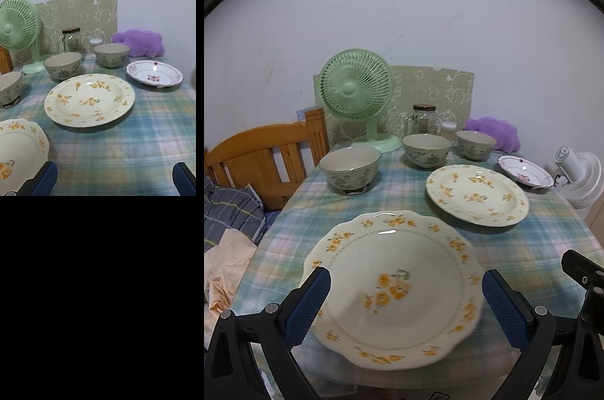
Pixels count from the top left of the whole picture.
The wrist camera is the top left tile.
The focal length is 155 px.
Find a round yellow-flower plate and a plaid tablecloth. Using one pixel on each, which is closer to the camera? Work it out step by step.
Round yellow-flower plate: at (89, 100), depth ≈ 37.0 cm
Plaid tablecloth: at (141, 140), depth ≈ 28.3 cm
Depths: 28.3 < 37.0
Closer to the camera: plaid tablecloth
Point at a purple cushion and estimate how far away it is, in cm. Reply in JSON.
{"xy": [138, 42], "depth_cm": 56.3}
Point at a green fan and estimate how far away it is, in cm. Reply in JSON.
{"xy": [15, 25], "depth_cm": 35.2}
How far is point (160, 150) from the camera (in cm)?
26.4
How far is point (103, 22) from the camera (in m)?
0.576
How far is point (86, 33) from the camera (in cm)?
60.5
